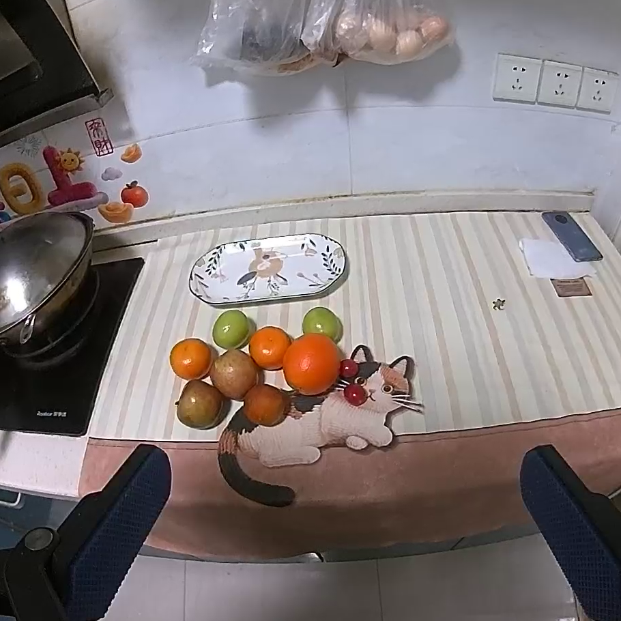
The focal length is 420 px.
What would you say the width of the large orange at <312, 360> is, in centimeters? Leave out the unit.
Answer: 7.4
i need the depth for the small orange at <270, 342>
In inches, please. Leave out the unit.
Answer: 23.4
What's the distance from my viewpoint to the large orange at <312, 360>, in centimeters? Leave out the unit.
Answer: 54.7
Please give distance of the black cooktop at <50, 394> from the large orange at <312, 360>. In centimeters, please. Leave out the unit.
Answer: 47.3
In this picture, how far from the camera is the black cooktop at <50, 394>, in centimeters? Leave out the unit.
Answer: 59.2
